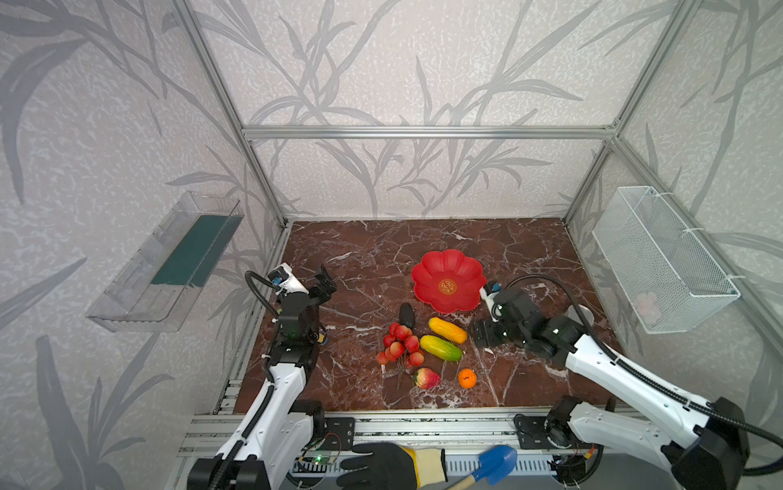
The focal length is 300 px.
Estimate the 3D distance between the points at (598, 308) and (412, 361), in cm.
64.8
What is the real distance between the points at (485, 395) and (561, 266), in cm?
55.5
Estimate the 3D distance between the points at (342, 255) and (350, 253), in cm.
2.9
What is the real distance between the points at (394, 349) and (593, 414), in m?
0.466
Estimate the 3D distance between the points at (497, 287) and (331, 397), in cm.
53.3
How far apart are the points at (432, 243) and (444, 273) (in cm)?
14.5
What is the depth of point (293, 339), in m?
0.627
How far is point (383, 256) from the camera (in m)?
1.121
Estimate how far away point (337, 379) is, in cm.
84.4
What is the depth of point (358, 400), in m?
0.811
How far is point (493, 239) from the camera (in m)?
1.181
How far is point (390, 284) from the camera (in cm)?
104.0
